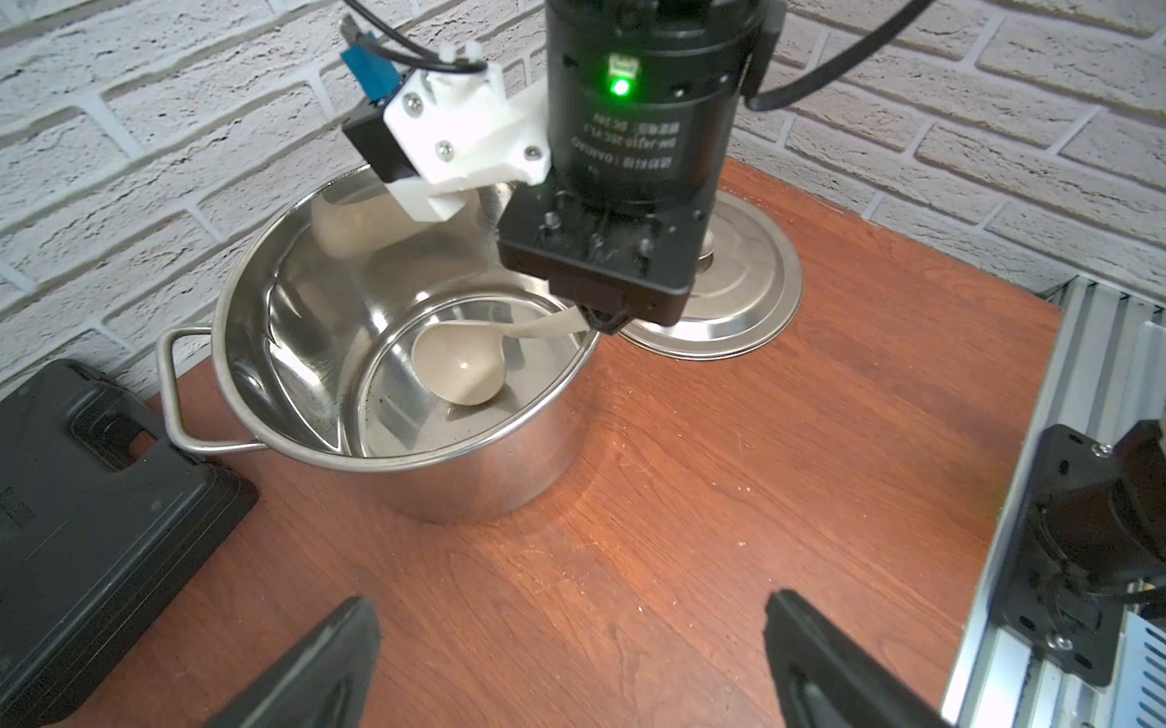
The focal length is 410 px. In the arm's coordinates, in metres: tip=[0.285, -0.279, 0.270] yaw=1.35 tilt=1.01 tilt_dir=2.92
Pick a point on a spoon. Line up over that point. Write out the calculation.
Spoon: at (459, 362)
Spot straight below the gripper: (578, 626)
Gap right in the picture ≈ -0.108 m
Gap up in the picture ≈ 0.197 m
Picture right, in the arm's axes = (cos(yaw), sin(yaw)) = (cos(1.35), sin(1.35)) = (0.219, 0.976)
Picture up, in the arm's axes = (-sin(yaw), cos(yaw)) = (-0.976, 0.219)
Move = gap right · picture right + gap up · picture up = -0.108 · (0.219, 0.976) + 0.197 · (-0.976, 0.219) = (-0.216, -0.062) m
Target = tip + move = (0.285, -0.279) + (-0.216, -0.062) = (0.069, -0.341) m
Length of the move = √((-0.216)² + (-0.062)²) = 0.225 m
Lined up before the move (within 0.02 m)? 0.225 ≥ 0.02, so no
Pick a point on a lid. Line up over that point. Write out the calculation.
Lid: at (747, 289)
Spot straight below the gripper: (578, 626)
Gap right in the picture ≈ 0.190 m
Gap up in the picture ≈ 0.302 m
Picture right, in the arm's axes = (cos(yaw), sin(yaw)) = (cos(1.35), sin(1.35)) = (0.219, 0.976)
Picture up, in the arm's axes = (-sin(yaw), cos(yaw)) = (-0.976, 0.219)
Move = gap right · picture right + gap up · picture up = 0.190 · (0.219, 0.976) + 0.302 · (-0.976, 0.219) = (-0.253, 0.252) m
Target = tip + move = (0.285, -0.279) + (-0.253, 0.252) = (0.032, -0.027) m
Length of the move = √((-0.253)² + 0.252²) = 0.357 m
Lined up before the move (within 0.02 m)? 0.357 ≥ 0.02, so no
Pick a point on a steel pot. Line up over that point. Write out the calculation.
Steel pot: at (313, 332)
Spot straight below the gripper: (578, 626)
Gap right in the picture ≈ -0.222 m
Gap up in the picture ≈ 0.202 m
Picture right, in the arm's axes = (cos(yaw), sin(yaw)) = (cos(1.35), sin(1.35)) = (0.219, 0.976)
Picture up, in the arm's axes = (-sin(yaw), cos(yaw)) = (-0.976, 0.219)
Move = gap right · picture right + gap up · picture up = -0.222 · (0.219, 0.976) + 0.202 · (-0.976, 0.219) = (-0.246, -0.172) m
Target = tip + move = (0.285, -0.279) + (-0.246, -0.172) = (0.039, -0.451) m
Length of the move = √((-0.246)² + (-0.172)²) = 0.300 m
Lined up before the move (within 0.02 m)? 0.300 ≥ 0.02, so no
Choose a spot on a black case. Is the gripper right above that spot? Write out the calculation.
Black case: at (119, 514)
Spot straight below the gripper: (578, 626)
Gap right in the picture ≈ -0.346 m
Gap up in the picture ≈ 0.070 m
Picture right, in the arm's axes = (cos(yaw), sin(yaw)) = (cos(1.35), sin(1.35)) = (0.219, 0.976)
Picture up, in the arm's axes = (-sin(yaw), cos(yaw)) = (-0.976, 0.219)
Move = gap right · picture right + gap up · picture up = -0.346 · (0.219, 0.976) + 0.070 · (-0.976, 0.219) = (-0.144, -0.322) m
Target = tip + move = (0.285, -0.279) + (-0.144, -0.322) = (0.141, -0.601) m
Length of the move = √((-0.144)² + (-0.322)²) = 0.353 m
Lined up (within 0.02 m)? 0.353 ≥ 0.02, so no
